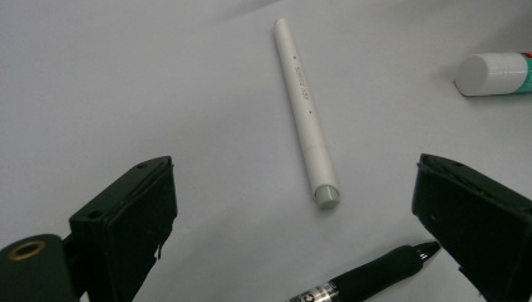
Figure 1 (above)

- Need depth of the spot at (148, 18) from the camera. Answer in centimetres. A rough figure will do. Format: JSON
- {"value_cm": 22}
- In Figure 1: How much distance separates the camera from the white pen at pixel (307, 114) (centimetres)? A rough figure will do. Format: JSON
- {"value_cm": 15}
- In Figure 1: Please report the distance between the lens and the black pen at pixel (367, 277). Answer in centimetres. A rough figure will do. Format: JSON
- {"value_cm": 11}
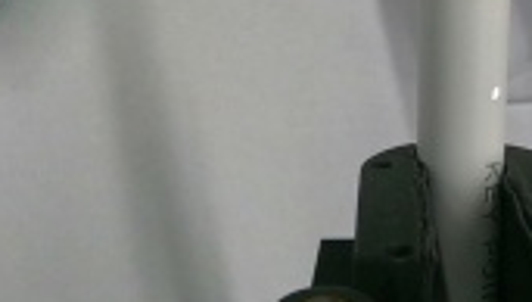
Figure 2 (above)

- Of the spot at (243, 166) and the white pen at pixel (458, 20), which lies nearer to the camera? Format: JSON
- {"value": "white pen at pixel (458, 20)"}
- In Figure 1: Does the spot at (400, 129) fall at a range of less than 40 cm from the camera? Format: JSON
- {"value": true}
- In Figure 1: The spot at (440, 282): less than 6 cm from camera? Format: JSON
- {"value": false}
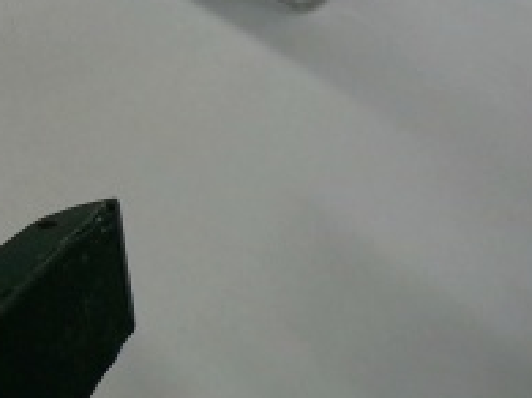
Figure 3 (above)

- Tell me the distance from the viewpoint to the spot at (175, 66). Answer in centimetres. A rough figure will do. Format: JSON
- {"value_cm": 20}
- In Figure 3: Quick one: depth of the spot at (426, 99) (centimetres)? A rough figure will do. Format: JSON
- {"value_cm": 17}
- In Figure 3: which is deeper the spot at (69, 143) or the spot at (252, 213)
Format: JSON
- {"value": "spot at (69, 143)"}
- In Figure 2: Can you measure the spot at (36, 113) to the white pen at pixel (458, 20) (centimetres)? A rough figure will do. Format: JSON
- {"value_cm": 12}
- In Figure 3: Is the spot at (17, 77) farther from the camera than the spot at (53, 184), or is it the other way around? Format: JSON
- {"value": "spot at (17, 77)"}
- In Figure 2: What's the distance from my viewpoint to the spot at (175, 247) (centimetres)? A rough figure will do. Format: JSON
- {"value_cm": 17}
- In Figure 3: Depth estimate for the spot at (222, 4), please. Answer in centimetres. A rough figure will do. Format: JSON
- {"value_cm": 21}
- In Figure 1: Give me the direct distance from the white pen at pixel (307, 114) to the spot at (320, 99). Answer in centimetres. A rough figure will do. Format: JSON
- {"value_cm": 3}
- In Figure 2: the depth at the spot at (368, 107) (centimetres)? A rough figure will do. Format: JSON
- {"value_cm": 20}
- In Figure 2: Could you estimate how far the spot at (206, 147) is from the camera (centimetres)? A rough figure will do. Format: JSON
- {"value_cm": 18}
